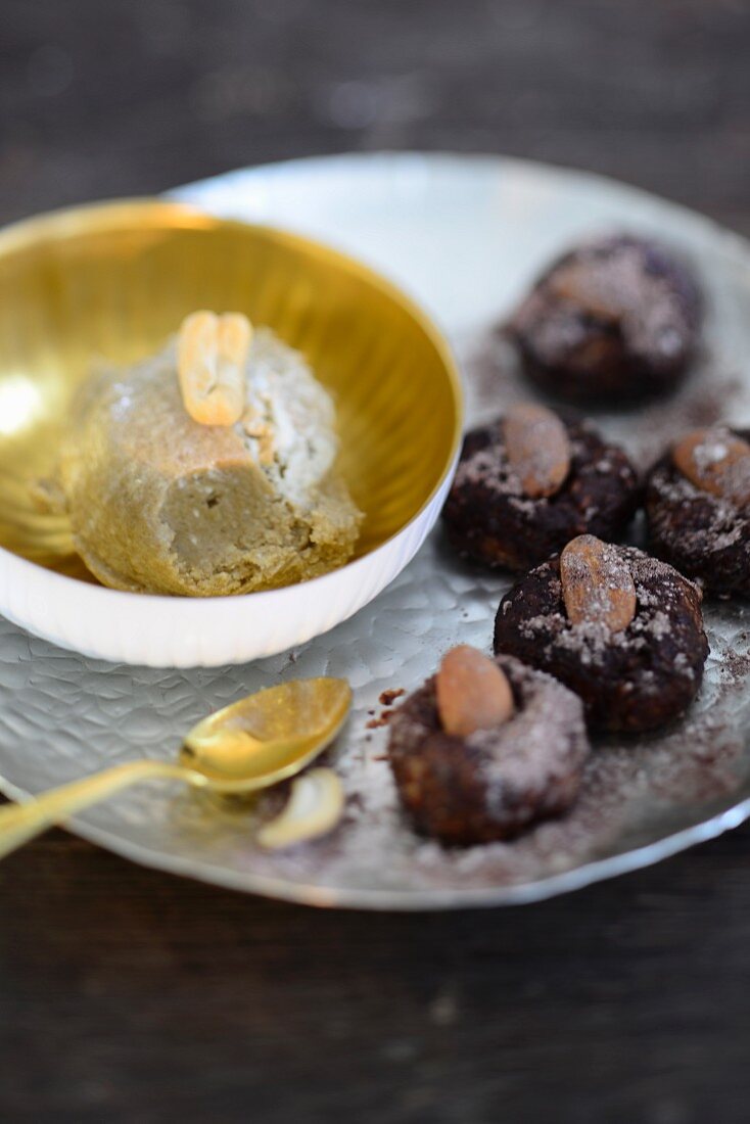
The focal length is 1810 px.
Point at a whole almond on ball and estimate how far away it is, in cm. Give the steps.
Location: (596, 583)
Opposite edges: (575, 539), (618, 630)
Size in pixels = √((618 − 575)² + (630 − 539)²) = 101 px
Real size ≈ 1.9 cm
Distance from the camera = focal length × real size / size in pixels = 1810 × 1.9 / 101 = 34.0 cm
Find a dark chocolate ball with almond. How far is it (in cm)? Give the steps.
Location: (609, 631)
Opposite edges: (522, 580), (700, 684)
Size in pixels = √((700 − 522)² + (684 − 580)²) = 206 px
Real size ≈ 3.7 cm
Distance from the camera = focal length × real size / size in pixels = 1810 × 3.7 / 206 = 32.5 cm
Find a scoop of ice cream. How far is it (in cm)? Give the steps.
Location: (208, 480)
Opposite edges: (59, 475), (343, 482)
Size in pixels = √((343 − 59)² + (482 − 475)²) = 284 px
Real size ≈ 5.4 cm
Distance from the camera = focal length × real size / size in pixels = 1810 × 5.4 / 284 = 34.4 cm
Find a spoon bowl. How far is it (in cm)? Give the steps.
Location: (267, 734)
Opposite edges: (188, 767), (349, 696)
Size in pixels = √((349 − 188)² + (767 − 696)²) = 176 px
Real size ≈ 3.2 cm
Distance from the camera = focal length × real size / size in pixels = 1810 × 3.2 / 176 = 32.9 cm
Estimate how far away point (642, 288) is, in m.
0.403
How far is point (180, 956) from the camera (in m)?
0.304
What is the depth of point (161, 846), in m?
0.302
